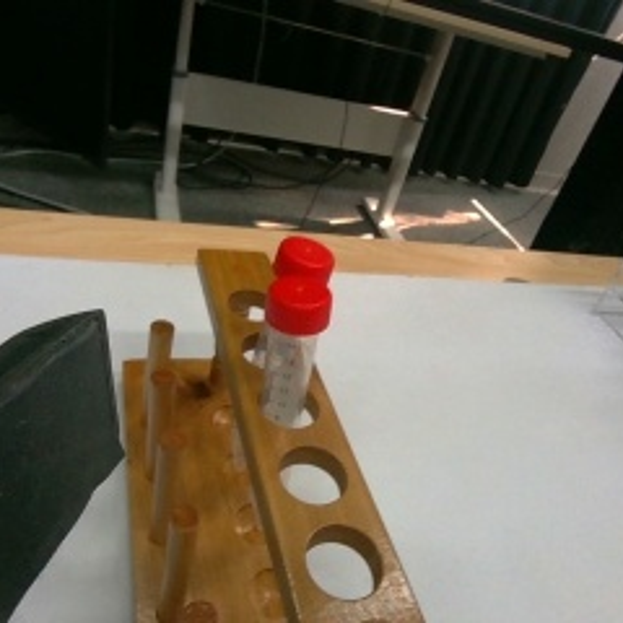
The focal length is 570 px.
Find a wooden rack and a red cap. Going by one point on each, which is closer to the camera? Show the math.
Wooden rack: pixel (224, 528), depth ≈ 23.4 cm
Red cap: pixel (302, 299), depth ≈ 17.6 cm
Depths: 17.6 < 23.4
Closer to the camera: red cap
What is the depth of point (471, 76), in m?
2.281
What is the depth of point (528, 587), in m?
0.270
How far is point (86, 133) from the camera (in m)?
1.530
